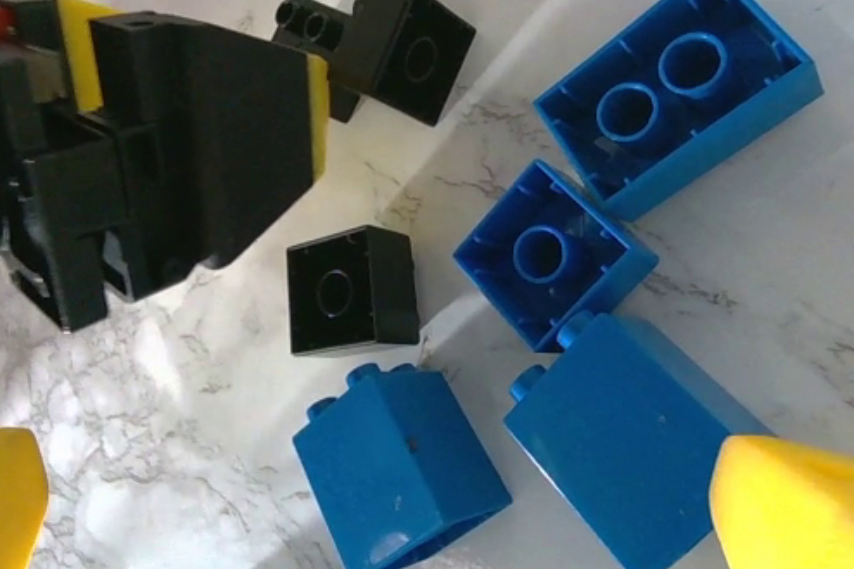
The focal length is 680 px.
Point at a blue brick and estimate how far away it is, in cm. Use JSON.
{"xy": [403, 478], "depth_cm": 15.2}
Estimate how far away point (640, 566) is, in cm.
12.0
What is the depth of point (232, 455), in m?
0.23
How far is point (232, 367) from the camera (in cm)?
24.0
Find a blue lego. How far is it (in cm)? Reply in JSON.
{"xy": [704, 75], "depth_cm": 14.8}
